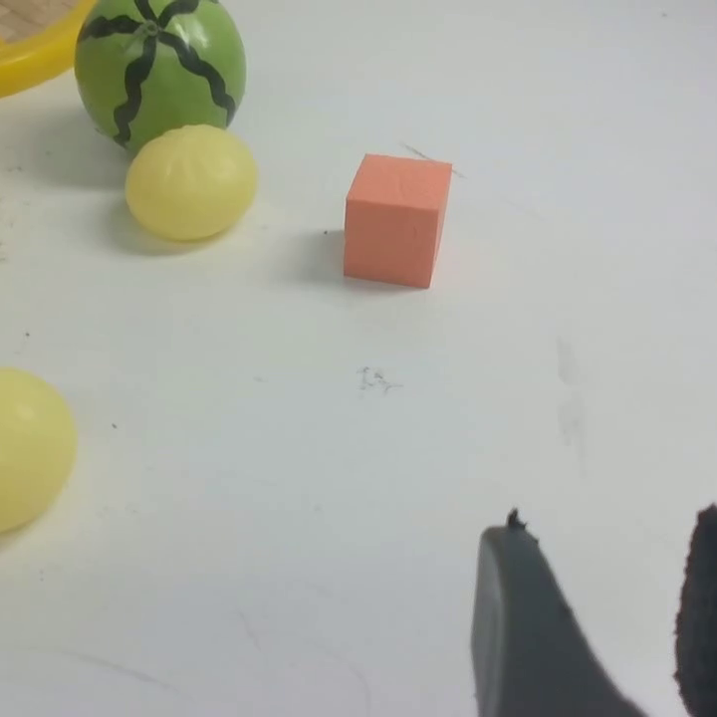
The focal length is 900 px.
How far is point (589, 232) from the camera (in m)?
0.363
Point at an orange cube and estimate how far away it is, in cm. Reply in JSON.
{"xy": [398, 195], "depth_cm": 32.3}
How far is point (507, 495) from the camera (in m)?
0.271
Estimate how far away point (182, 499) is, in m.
0.275
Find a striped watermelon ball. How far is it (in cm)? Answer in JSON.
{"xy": [159, 61], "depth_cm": 36.5}
